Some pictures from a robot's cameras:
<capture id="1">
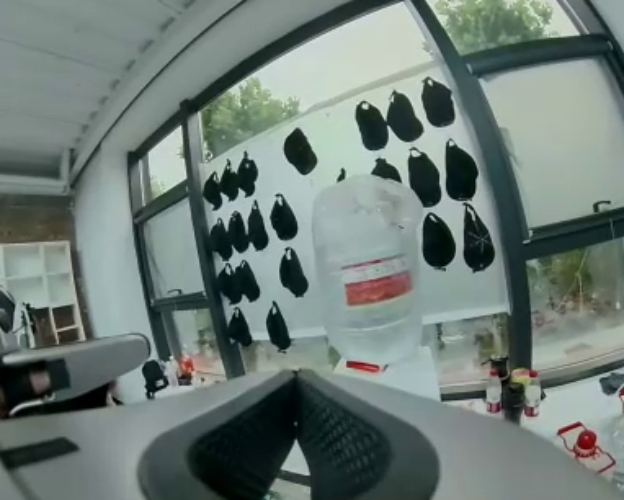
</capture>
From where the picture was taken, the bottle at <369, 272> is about 56.7 centimeters away.
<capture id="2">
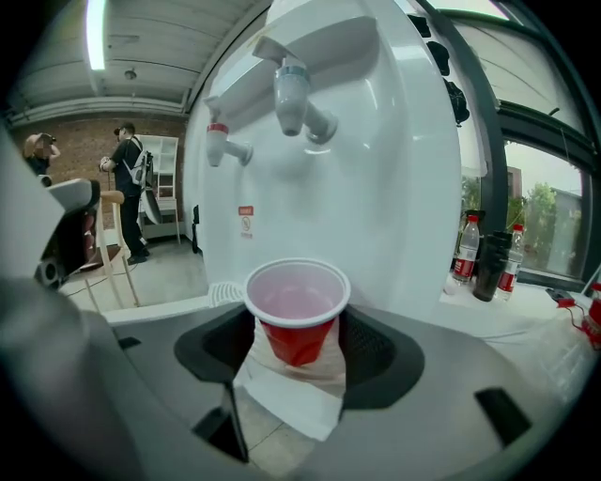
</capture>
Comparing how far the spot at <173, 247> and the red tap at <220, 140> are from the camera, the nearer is the red tap at <220, 140>.
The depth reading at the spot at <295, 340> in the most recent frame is 7.0 centimeters.
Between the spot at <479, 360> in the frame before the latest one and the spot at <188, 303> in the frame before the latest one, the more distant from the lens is the spot at <188, 303> in the frame before the latest one.
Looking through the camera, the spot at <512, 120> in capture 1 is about 82.9 centimeters away.
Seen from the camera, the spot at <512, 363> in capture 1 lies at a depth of 85.0 centimeters.
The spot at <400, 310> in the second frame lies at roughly 8.3 centimeters from the camera.
